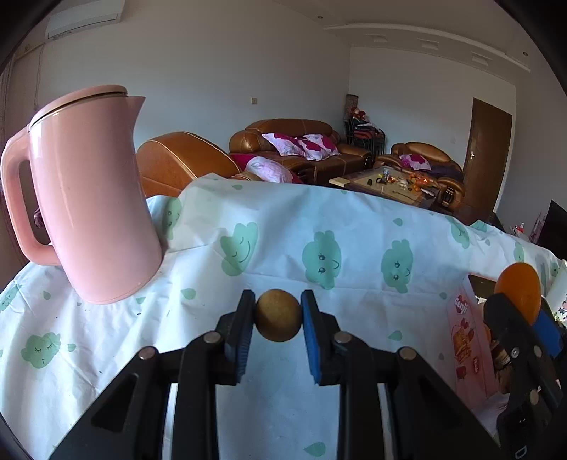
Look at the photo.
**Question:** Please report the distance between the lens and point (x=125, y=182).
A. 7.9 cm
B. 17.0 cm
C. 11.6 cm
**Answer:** B

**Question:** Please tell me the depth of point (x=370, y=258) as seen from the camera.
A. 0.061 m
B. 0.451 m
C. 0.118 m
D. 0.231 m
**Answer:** D

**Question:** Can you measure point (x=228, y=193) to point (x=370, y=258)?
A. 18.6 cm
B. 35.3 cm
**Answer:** A

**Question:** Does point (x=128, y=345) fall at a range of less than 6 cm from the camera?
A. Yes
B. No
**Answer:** B

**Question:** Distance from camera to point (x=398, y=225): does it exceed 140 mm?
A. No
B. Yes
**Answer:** B

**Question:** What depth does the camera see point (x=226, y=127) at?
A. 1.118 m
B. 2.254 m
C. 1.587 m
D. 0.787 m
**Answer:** B

